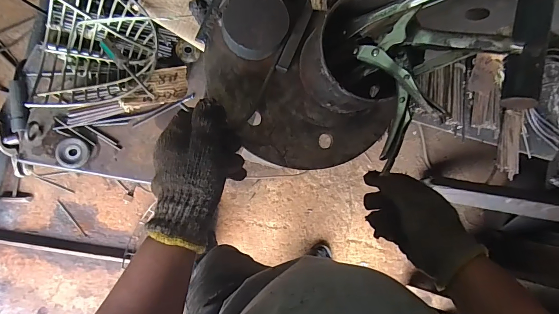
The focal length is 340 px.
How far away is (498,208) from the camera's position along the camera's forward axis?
1214 millimetres

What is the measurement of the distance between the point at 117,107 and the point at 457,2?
59.6cm

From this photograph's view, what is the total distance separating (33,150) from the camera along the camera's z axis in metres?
0.618

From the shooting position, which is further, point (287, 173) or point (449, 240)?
point (287, 173)

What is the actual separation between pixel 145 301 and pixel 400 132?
275 mm

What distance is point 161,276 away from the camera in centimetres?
29.5

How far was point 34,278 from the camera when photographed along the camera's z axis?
107.2 centimetres

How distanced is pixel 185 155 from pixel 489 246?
1556 millimetres

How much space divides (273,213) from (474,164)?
2.789 feet

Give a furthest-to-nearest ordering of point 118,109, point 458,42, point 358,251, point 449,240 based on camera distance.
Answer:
point 358,251, point 118,109, point 449,240, point 458,42

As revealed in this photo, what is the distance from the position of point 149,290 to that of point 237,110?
0.203 m

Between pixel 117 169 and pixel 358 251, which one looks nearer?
pixel 117 169

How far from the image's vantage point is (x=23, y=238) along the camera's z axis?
1.056 meters

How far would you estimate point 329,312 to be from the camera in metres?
0.274

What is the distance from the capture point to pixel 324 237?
1.275m

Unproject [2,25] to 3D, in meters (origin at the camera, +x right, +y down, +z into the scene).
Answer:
(-0.932, -0.442, 1.082)

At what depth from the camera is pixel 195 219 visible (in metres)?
0.305

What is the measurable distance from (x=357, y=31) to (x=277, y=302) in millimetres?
282

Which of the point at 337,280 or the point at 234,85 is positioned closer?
the point at 337,280

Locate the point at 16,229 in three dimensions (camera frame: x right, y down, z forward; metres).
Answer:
(-0.847, 0.235, 1.056)

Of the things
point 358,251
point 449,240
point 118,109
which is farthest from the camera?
point 358,251

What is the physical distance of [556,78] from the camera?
3.447ft

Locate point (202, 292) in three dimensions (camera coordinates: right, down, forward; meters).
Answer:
(-0.117, 0.205, 0.510)
